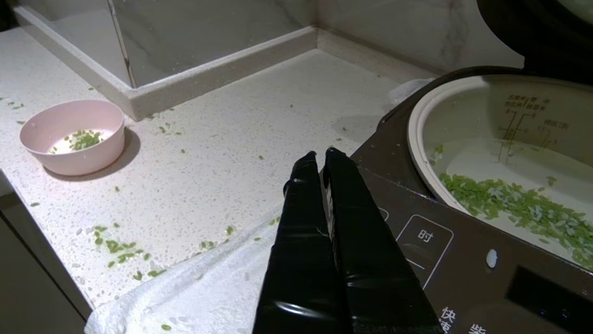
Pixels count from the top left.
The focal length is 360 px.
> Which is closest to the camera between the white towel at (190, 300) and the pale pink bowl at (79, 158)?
The white towel.
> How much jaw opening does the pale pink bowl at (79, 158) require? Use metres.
0.119 metres.
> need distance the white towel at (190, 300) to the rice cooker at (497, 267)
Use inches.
10.5 inches.
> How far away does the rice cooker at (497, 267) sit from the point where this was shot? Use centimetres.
13.9 centimetres.
